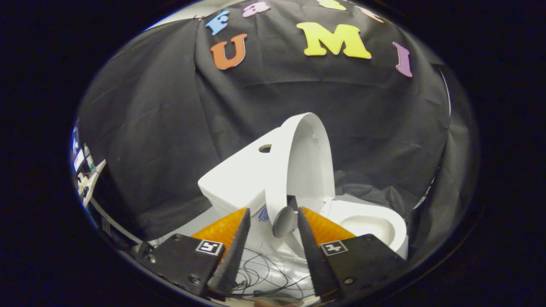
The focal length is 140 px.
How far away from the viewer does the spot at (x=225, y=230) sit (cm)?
~9.5 centimeters
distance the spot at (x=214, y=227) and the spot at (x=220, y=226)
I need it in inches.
~0.2 inches
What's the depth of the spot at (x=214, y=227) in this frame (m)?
~0.095 meters
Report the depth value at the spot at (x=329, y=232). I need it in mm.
~84 millimeters
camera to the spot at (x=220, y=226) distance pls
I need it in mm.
~100 millimeters
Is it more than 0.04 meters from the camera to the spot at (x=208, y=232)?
yes
